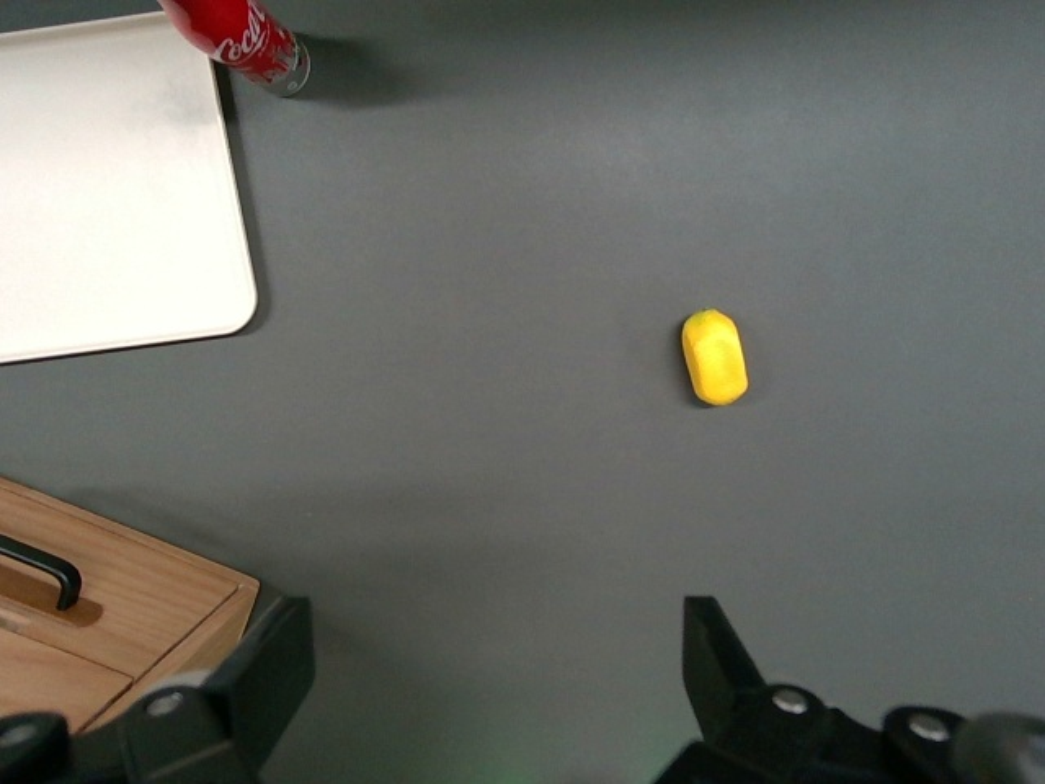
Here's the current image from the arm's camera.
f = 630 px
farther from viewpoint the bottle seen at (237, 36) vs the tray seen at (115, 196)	the tray
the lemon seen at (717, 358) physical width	4.9 cm
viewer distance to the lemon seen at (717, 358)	51.4 cm
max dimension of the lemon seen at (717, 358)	8.3 cm
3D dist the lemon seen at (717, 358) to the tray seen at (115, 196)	53.6 cm
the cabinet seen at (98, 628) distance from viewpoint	47.6 cm
